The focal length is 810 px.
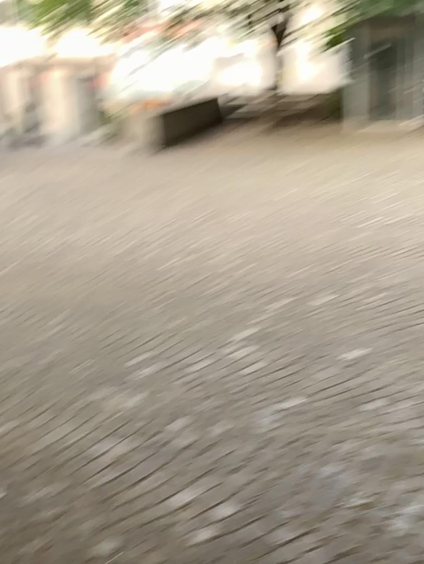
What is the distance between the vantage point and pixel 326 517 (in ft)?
9.59

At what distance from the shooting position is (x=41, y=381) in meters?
4.69

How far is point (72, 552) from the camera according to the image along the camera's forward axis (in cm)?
295

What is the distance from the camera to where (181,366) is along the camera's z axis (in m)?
4.71

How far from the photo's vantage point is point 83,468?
357cm

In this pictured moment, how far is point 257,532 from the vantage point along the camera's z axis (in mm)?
2890

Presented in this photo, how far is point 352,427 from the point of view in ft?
11.9
